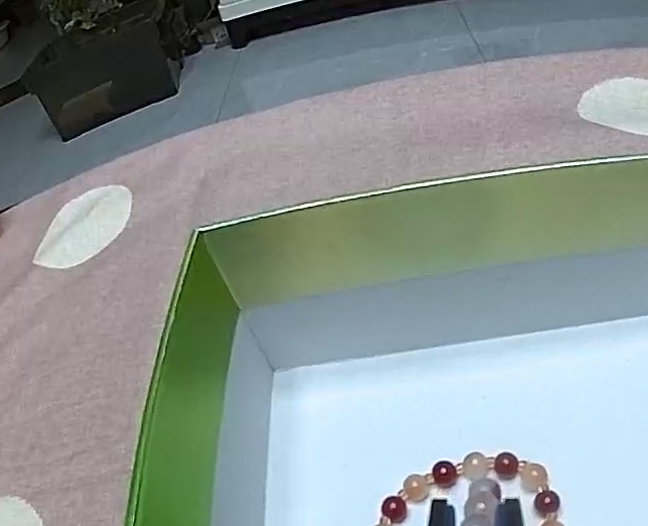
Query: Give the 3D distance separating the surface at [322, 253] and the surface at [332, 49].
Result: Close to 145.6 centimeters.
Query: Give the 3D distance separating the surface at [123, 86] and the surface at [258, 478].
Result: Close to 156.1 centimeters.
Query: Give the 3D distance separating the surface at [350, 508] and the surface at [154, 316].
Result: Close to 14.0 centimeters.
